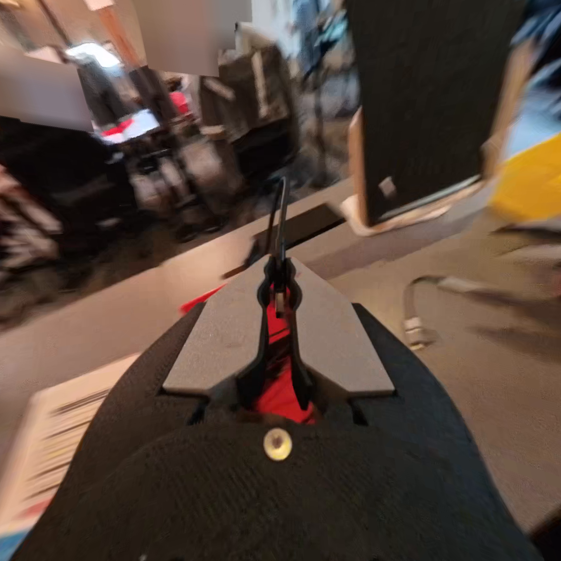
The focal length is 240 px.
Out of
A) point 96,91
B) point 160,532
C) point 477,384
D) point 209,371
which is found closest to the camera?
point 160,532

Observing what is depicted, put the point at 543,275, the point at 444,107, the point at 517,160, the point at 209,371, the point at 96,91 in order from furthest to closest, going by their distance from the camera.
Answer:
1. the point at 96,91
2. the point at 517,160
3. the point at 543,275
4. the point at 444,107
5. the point at 209,371

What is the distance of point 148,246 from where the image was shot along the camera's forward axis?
6.879 ft

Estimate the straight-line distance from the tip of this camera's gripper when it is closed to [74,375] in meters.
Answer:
0.614

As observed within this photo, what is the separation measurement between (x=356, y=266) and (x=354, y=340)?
0.491m

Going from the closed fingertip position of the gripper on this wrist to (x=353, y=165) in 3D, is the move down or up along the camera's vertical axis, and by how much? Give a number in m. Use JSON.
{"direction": "up", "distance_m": 0.193}

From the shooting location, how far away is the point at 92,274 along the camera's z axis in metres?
2.007

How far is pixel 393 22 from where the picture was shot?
335 millimetres

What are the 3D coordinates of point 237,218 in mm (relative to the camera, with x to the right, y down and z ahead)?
(-379, -542, 2072)

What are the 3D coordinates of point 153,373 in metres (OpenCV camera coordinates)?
(-0.037, 0.027, 0.068)

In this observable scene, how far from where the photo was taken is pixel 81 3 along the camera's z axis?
334.6 centimetres

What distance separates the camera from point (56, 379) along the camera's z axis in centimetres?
51.4

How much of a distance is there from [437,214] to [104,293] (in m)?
0.911

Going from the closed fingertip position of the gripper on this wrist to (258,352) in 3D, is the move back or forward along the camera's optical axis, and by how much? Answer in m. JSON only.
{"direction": "back", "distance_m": 0.078}

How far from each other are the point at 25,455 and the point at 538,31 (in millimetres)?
4838

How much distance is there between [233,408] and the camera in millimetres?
71

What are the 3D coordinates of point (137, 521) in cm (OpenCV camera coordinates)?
(-2.4, 4.1, 4.0)

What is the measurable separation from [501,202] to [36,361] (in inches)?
45.53

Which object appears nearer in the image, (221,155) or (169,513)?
(169,513)

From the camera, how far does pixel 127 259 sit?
2040 mm

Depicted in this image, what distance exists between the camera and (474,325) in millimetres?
414

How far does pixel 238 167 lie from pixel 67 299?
5.577 feet

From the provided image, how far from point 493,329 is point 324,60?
5.231 m

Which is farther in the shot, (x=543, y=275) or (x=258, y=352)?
(x=543, y=275)

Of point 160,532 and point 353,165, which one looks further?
point 353,165

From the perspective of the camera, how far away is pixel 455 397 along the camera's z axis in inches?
14.06

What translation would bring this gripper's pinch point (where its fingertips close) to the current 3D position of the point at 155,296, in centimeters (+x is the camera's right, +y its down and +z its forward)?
(-32.8, 5.6, 46.4)
